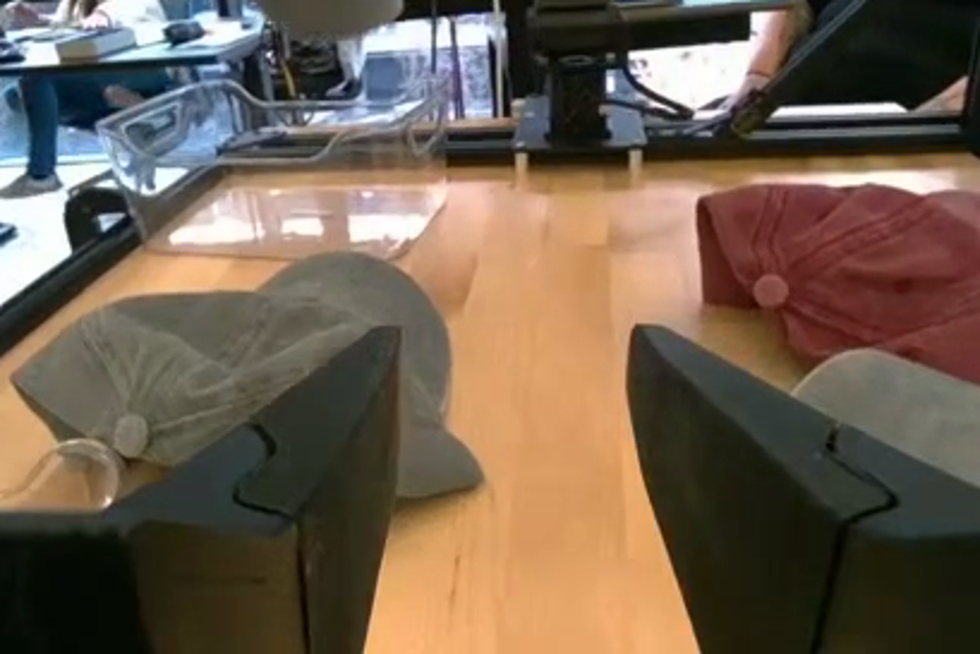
<question>In a list sorted by increasing x-coordinate, would an object exactly at the image centre come before or after the maroon hat?</question>
<answer>Before.</answer>
<question>Which side edge of the image, right or left, would the maroon hat reach first if pushed sideways along the shortest route out?</question>
<answer>Right.</answer>
